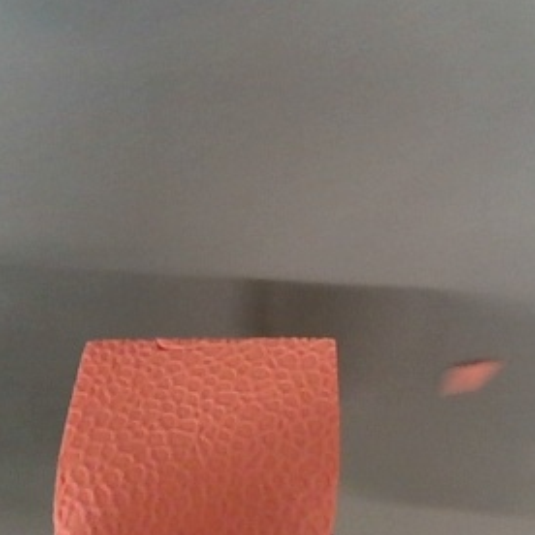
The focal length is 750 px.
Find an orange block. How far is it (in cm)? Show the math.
Position in the image: (196, 468)
Edges: (54, 512), (331, 521)
Span in the image = sqrt((331 - 54)^2 + (521 - 512)^2) = 277 px
True span: about 5.7 cm
Distance = focal length * true span / span in the image = 750 * 5.7 / 277 = 15.4 cm
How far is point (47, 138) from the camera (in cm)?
23.2
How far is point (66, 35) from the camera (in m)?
0.215
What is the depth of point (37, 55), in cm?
22.0
